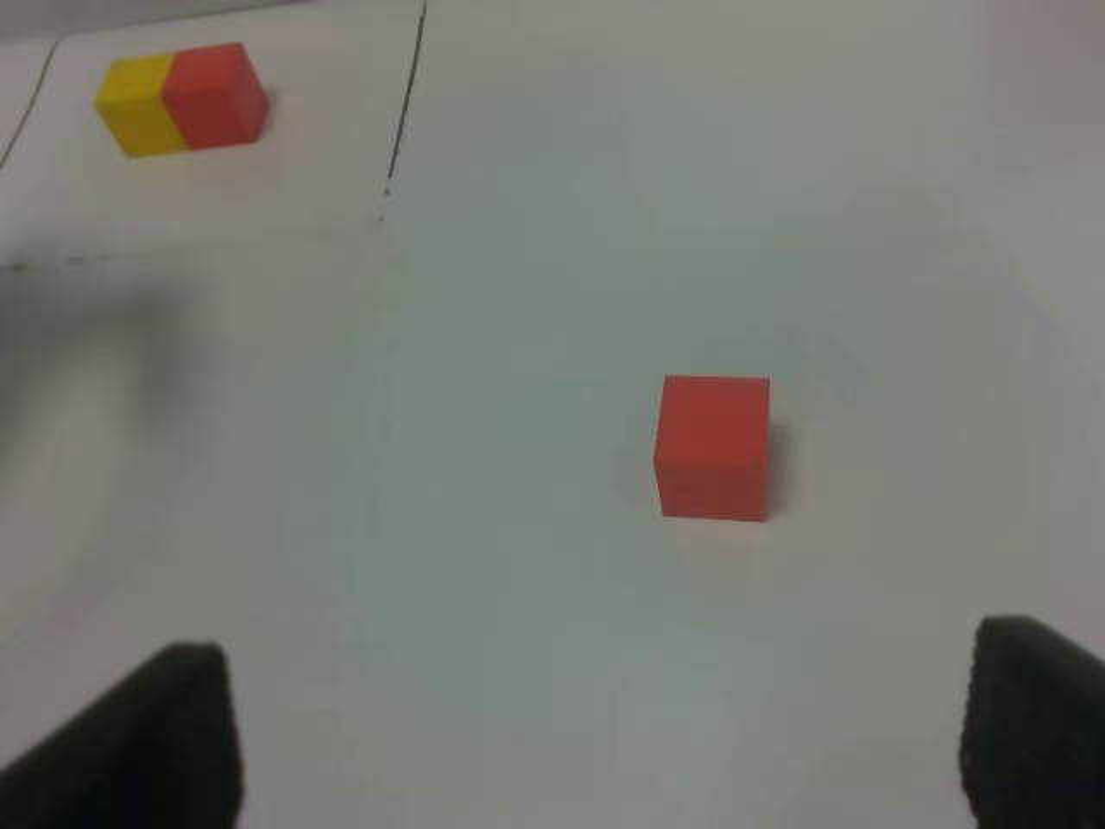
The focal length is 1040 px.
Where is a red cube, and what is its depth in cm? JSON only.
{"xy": [713, 444], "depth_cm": 37.1}
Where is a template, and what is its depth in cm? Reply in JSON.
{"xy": [178, 99], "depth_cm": 57.9}
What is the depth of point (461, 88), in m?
0.601
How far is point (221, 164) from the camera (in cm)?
60.0
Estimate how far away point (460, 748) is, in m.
0.357
